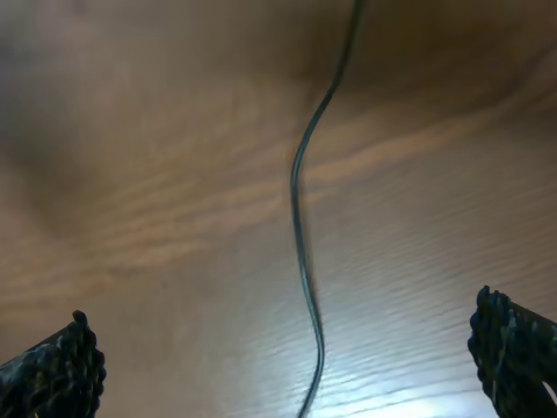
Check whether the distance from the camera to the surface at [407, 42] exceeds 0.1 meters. yes
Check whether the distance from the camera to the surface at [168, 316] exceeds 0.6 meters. no
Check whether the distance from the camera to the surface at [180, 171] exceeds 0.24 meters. yes
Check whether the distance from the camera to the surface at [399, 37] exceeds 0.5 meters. no
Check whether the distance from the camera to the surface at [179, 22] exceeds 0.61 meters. no
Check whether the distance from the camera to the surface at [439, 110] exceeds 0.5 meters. no
